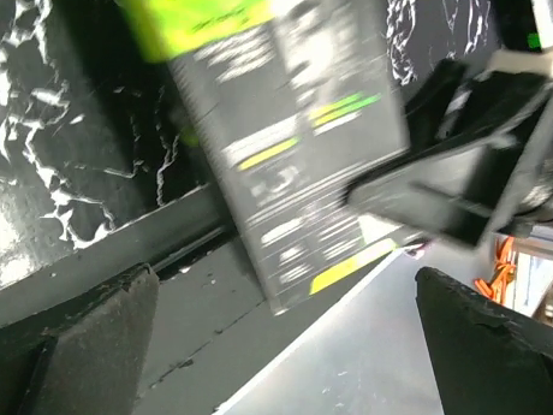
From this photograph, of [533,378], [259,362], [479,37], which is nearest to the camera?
[533,378]

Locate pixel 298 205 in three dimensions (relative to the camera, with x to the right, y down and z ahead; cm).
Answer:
(1.1, -0.1, 23.2)

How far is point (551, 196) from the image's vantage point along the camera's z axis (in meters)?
0.28

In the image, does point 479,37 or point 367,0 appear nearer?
point 367,0

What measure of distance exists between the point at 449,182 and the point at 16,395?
8.89 inches

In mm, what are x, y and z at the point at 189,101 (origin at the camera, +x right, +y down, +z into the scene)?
(-37, -45, 201)

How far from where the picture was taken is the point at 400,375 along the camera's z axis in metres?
0.57

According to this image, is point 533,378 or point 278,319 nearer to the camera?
point 533,378

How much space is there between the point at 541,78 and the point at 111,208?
0.776ft

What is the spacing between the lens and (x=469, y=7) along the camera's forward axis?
1.686 feet

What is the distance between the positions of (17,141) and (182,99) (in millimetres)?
83

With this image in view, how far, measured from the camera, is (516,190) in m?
0.25

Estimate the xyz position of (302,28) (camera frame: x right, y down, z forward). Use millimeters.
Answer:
(12, -79, 207)

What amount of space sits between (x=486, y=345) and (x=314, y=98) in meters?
0.15

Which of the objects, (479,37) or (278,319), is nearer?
(278,319)

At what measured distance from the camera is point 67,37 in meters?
0.23

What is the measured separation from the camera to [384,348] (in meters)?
0.52

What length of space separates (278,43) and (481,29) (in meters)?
0.44

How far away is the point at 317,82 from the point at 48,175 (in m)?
0.14

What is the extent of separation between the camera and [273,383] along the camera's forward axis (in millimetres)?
386

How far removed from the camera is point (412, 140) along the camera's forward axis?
299 mm

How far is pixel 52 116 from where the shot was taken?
23.0cm

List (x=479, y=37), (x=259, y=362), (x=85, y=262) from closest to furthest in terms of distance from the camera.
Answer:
(x=85, y=262) < (x=259, y=362) < (x=479, y=37)
